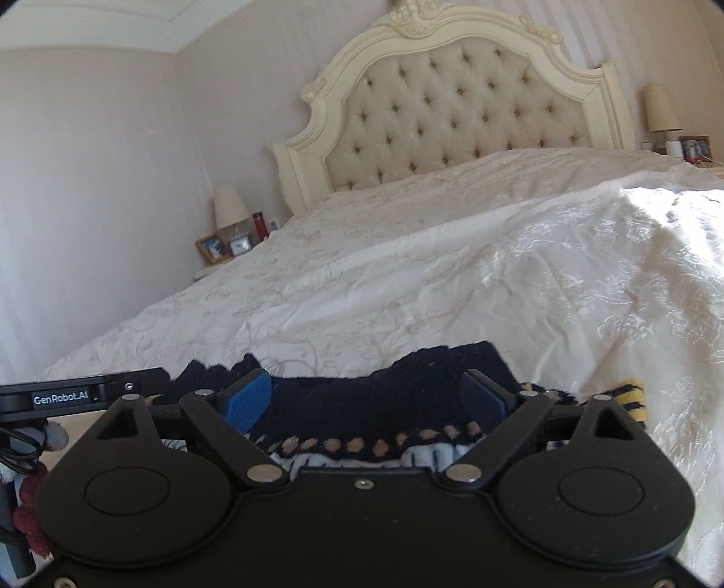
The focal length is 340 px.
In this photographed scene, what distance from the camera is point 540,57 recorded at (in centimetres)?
113.5

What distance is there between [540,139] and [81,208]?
214.5cm

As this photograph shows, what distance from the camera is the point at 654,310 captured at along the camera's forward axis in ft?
0.695

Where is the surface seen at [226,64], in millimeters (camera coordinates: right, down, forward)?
(-848, -1429, 1578)

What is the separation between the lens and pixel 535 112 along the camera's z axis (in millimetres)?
1247

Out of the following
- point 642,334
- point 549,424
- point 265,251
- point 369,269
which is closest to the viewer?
point 549,424

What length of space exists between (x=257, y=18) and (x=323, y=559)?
2281 mm

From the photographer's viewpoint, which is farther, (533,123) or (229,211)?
(229,211)

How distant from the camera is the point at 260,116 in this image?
5.455 ft

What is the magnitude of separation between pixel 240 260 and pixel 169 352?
617 mm

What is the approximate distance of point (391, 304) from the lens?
0.397 metres

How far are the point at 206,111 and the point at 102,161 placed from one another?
0.775 m

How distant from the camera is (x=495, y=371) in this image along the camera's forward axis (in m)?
0.208

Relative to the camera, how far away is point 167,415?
7.8cm

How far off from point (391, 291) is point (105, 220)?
1548 mm

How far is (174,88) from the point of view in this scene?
5.354ft

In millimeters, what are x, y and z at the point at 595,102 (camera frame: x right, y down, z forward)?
(1105, -941, 1146)

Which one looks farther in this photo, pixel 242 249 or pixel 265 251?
pixel 242 249

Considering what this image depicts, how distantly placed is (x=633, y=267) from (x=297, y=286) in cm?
52.4

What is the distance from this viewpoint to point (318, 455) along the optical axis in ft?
0.612

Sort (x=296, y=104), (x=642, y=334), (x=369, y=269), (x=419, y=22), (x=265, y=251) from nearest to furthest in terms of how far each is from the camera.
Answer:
(x=642, y=334) → (x=369, y=269) → (x=265, y=251) → (x=419, y=22) → (x=296, y=104)

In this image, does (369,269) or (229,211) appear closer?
(369,269)

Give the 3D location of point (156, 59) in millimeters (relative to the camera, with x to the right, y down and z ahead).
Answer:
(-1354, -1552, 1468)
